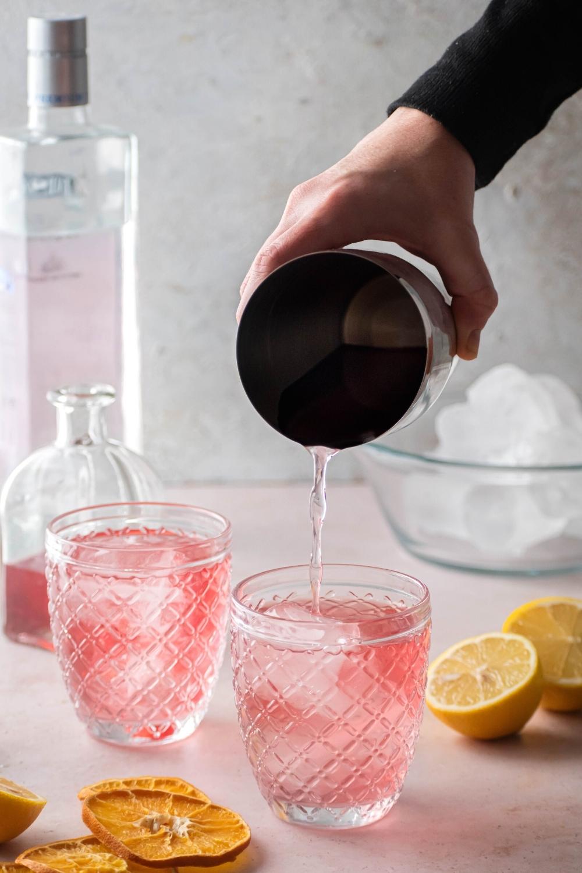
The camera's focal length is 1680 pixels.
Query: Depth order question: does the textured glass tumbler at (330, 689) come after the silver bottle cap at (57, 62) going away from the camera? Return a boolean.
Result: false
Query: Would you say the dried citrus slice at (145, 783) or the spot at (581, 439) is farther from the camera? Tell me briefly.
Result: That would be the spot at (581, 439).
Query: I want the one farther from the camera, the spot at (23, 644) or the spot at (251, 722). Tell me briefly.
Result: The spot at (23, 644), by depth.
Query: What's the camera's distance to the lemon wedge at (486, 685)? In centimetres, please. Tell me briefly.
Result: About 79 cm.
